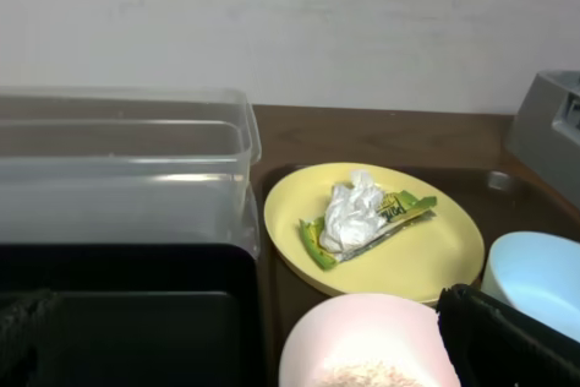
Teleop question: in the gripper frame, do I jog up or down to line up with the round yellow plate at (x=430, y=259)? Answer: down
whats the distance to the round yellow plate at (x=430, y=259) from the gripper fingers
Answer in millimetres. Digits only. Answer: 287
